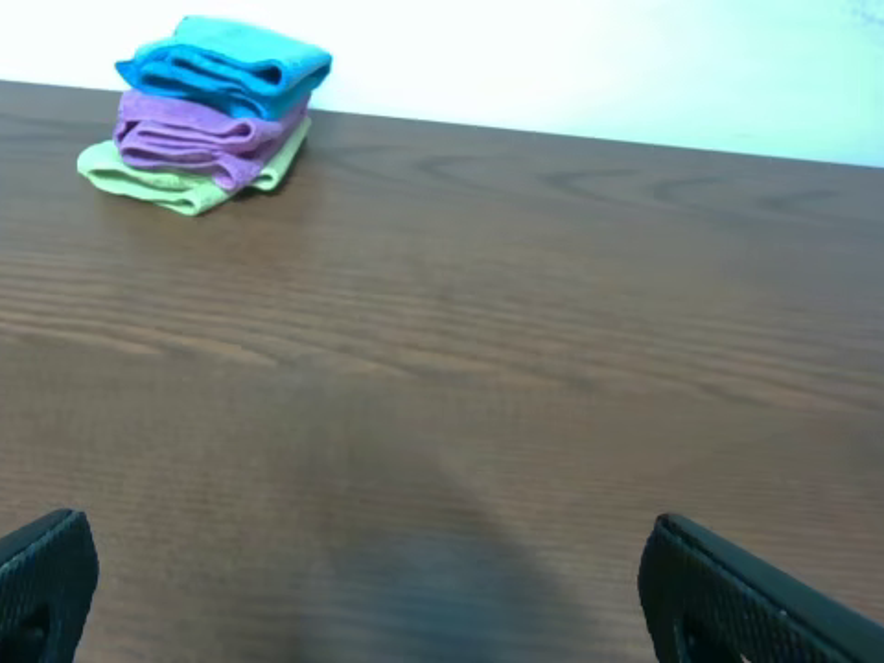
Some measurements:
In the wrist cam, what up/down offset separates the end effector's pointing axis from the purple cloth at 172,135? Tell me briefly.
Should be 1.4 cm up.

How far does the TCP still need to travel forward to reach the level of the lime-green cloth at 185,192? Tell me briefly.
35.0 cm.

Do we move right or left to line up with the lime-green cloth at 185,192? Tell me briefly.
Left, as far as I can tell.

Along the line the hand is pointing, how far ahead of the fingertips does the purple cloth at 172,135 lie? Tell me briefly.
The purple cloth at 172,135: 35.7 cm.

